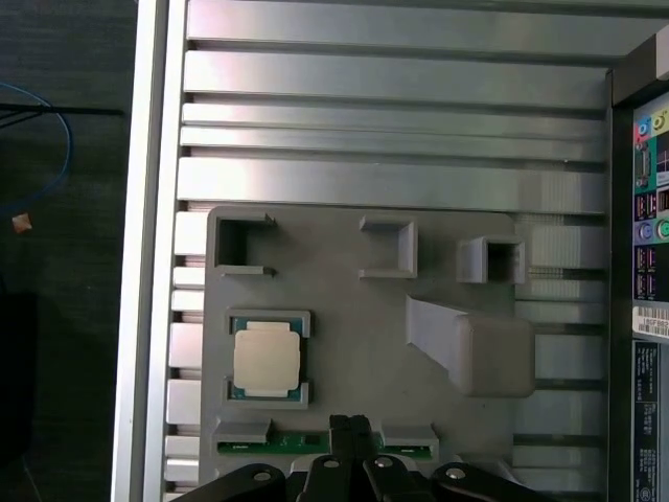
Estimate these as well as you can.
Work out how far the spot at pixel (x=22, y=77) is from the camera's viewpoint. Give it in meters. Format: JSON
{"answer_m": 1.176}
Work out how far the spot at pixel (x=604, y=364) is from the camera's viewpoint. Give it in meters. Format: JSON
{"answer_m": 0.284}
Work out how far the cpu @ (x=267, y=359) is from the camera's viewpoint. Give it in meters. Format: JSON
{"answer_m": 0.271}
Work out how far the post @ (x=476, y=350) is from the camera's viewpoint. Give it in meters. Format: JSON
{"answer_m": 0.150}
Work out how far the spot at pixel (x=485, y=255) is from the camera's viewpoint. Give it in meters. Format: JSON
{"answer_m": 0.252}
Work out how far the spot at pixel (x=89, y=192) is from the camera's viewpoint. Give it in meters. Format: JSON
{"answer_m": 1.158}
